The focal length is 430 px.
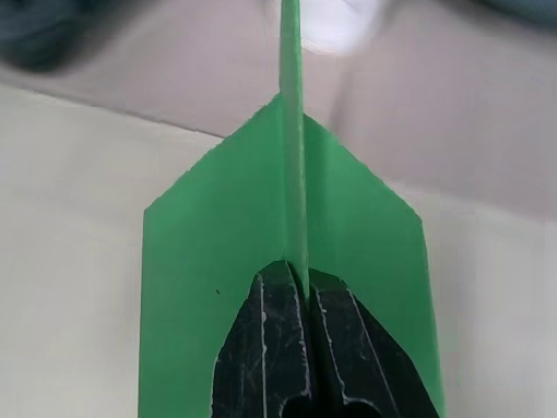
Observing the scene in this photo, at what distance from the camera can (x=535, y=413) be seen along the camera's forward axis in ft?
0.531

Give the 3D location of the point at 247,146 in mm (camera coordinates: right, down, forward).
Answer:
(-9, -17, 119)

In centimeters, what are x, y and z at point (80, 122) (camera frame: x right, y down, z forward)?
(-9.3, -4.0, 19.8)

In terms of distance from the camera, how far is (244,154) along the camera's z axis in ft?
0.390

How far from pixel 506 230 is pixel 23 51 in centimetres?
23.1

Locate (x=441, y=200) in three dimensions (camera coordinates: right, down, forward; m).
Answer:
(0.073, -0.004, 0.193)

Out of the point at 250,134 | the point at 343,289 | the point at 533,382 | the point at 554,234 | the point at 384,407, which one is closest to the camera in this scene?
the point at 384,407

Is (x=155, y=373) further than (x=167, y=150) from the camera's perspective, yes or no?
No

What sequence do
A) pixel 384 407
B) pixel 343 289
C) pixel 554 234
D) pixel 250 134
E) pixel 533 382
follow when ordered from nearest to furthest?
pixel 384 407 < pixel 343 289 < pixel 250 134 < pixel 533 382 < pixel 554 234

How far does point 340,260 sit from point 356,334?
53 millimetres

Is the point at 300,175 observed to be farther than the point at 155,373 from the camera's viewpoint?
No

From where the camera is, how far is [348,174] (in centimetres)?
12.5

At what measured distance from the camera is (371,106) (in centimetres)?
21.4

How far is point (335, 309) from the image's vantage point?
73mm

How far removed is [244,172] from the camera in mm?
117

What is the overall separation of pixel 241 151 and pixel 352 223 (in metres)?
0.037

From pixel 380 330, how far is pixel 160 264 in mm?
76

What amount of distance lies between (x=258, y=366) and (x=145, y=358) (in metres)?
0.078

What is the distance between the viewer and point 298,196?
96 millimetres

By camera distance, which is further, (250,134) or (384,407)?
(250,134)

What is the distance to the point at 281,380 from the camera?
59mm

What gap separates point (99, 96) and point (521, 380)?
219 millimetres

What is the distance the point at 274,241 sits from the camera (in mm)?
107
